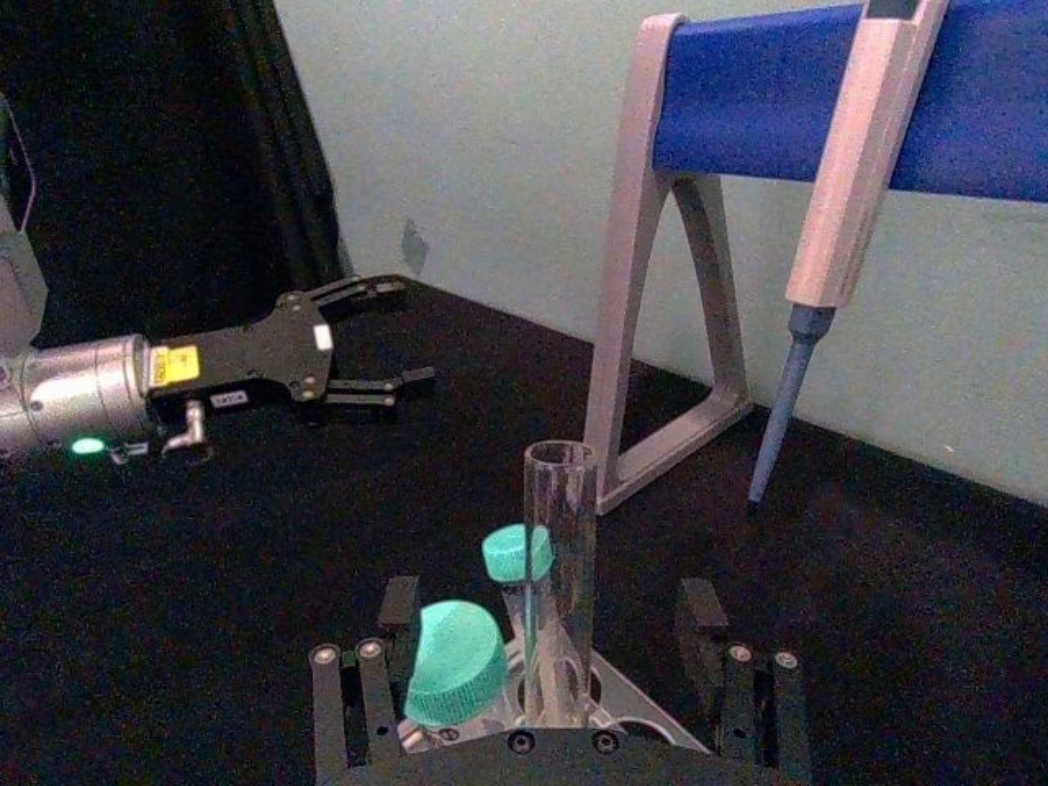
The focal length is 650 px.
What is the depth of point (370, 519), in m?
0.43
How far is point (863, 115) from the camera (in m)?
0.23
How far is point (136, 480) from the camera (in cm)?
50.3
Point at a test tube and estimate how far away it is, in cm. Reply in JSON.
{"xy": [573, 514], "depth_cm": 13.8}
